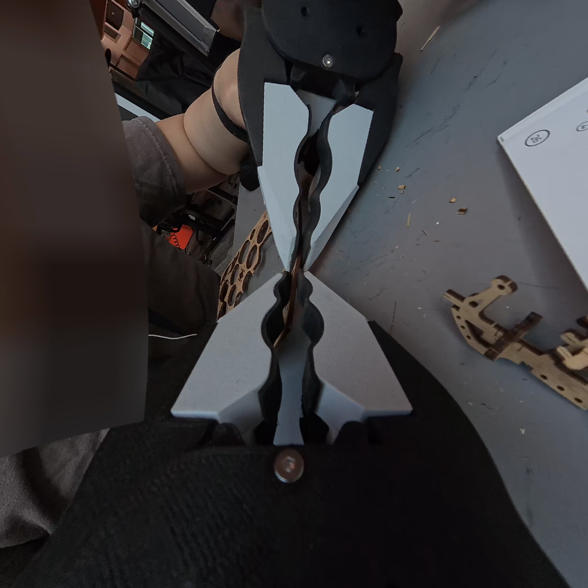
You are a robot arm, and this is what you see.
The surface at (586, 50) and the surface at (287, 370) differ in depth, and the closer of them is the surface at (586, 50).
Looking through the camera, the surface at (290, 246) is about 0.15 m away.
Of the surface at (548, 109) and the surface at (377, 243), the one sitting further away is the surface at (377, 243).
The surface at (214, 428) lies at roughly 0.06 m from the camera.
